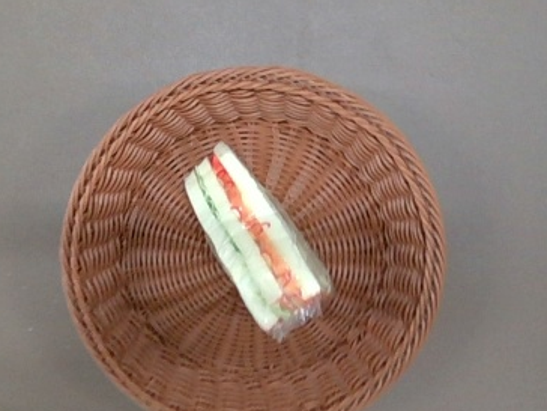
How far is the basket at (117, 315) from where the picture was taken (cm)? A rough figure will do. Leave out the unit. 47
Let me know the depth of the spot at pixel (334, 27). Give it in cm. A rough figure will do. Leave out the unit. 47
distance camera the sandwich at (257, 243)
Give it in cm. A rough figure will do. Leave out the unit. 39
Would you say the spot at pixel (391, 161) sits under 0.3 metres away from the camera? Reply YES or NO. NO
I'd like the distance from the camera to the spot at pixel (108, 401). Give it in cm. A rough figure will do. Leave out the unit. 51
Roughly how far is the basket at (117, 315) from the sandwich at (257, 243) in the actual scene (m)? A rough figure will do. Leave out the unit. 0.16
